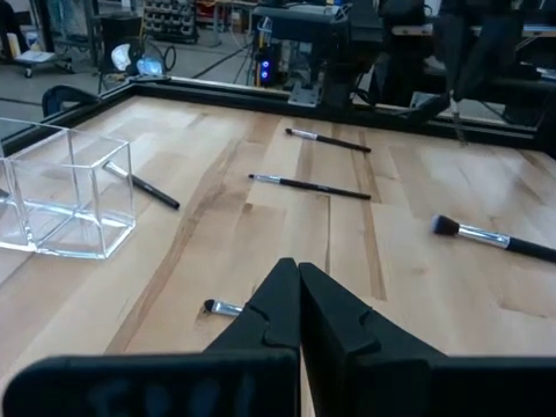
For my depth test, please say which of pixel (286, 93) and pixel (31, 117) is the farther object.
Pixel (31, 117)
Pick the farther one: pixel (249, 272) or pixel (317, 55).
Pixel (317, 55)
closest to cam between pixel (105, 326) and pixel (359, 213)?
Pixel (105, 326)
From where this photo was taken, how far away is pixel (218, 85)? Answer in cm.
72.7 cm
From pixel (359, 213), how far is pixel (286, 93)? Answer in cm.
40.3 cm
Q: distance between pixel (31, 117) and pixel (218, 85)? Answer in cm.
270.9 cm
